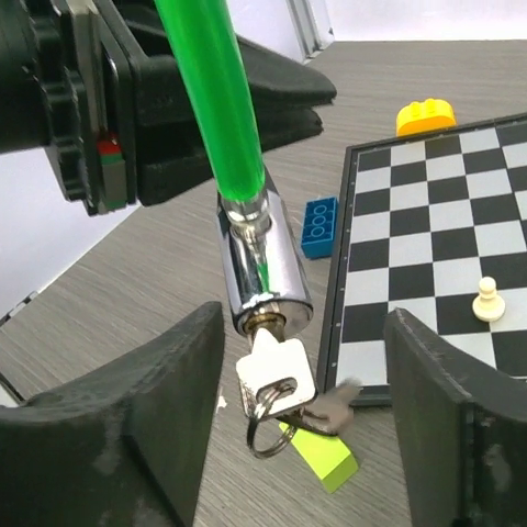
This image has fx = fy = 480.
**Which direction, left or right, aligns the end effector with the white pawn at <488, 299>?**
right

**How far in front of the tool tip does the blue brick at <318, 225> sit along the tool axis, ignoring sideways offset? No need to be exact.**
0.24 m

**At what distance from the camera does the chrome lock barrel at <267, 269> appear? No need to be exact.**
0.12 m

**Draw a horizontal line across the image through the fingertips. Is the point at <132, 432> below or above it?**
below

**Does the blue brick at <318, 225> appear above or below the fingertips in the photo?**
above

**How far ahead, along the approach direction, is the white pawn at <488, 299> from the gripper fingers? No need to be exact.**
0.10 m

